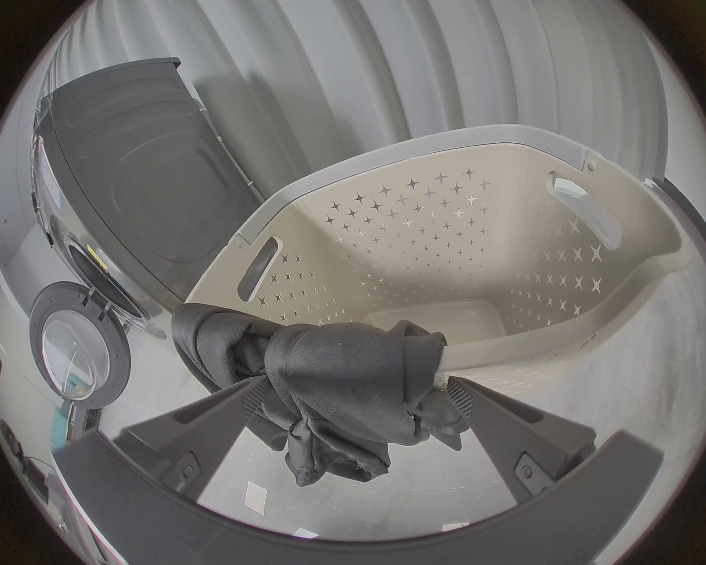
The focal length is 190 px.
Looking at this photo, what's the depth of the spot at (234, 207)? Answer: 0.410 meters
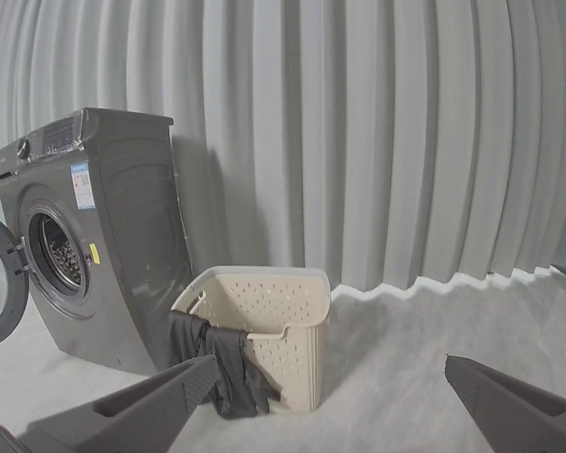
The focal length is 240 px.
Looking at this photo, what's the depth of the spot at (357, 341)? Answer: 0.855 meters
